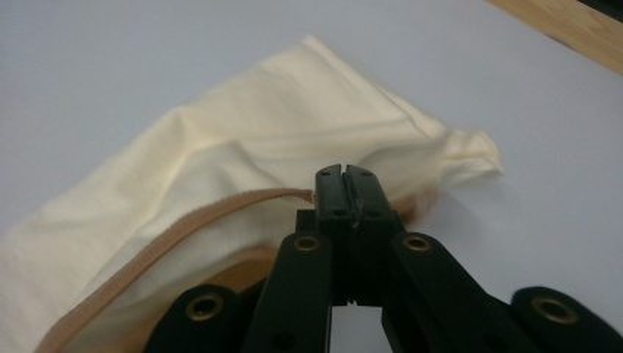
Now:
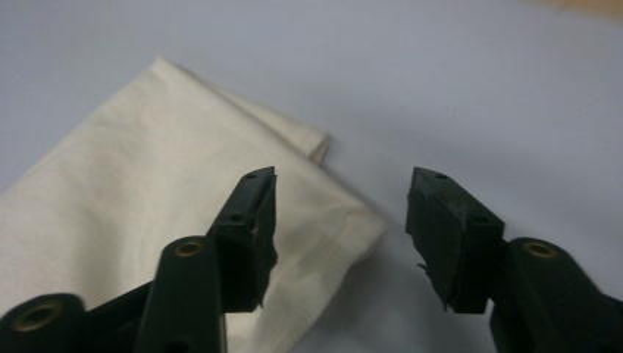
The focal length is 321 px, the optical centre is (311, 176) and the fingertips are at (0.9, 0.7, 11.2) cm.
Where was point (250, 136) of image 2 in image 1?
[379, 103]
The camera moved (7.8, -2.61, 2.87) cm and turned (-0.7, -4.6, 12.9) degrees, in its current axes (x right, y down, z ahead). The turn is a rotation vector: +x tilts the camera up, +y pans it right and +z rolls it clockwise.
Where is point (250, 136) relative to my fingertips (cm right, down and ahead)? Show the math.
In image 1: (379, 103)
Lens distortion: small
With the camera's turn undone = (379, 103) rotated by (0.7, 4.6, -12.9) degrees = (387, 81)
Disparity in x = 387 - 250 = 137 px
Pixels from centre = 387 - 311 = 76 px
Depth = (focal length × move right - pixels from centre × move ahead) / disparity = (321 × 7.8 - 76 × 2.87) / 137 = (2503.8 - 218.12) / 137 = 2285.68 / 137 = 16.7 cm
Right of the camera = (x - centre x) × depth / focal length = (250 - 311) × 16.7 / 321 = -3.2 cm
Down from the camera = (y - centre y) × depth / focal length = (136 - 176) × 16.7 / 321 = -2.1 cm
Offset = (right, down, depth) - fingertips = (-3.2, -2.1, 16.7) - (0.9, 0.7, 11.2) = (-4.1, -2.8, 5.5) cm
Would the fingertips close on that exact spot? no
